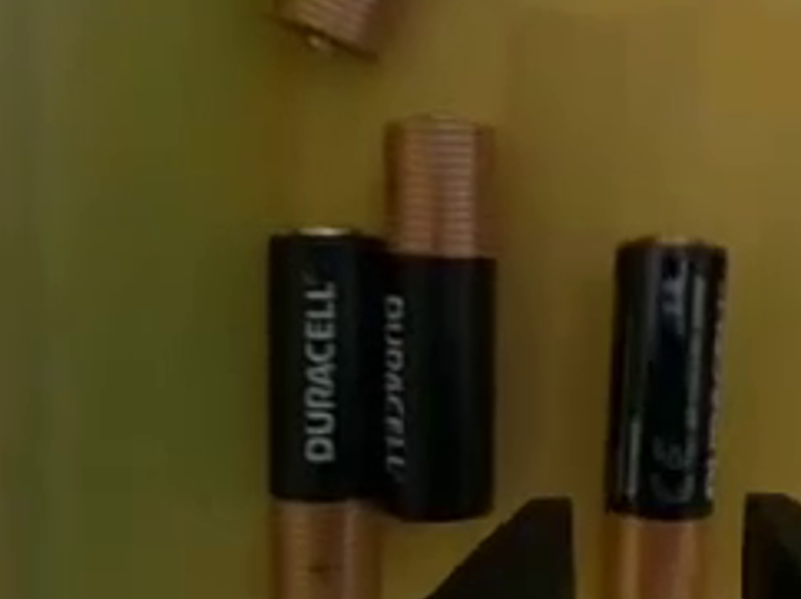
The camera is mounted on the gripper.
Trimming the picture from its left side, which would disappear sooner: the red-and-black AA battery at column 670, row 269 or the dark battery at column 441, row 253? The dark battery.
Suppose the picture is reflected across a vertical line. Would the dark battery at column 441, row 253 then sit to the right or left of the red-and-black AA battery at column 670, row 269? Right.
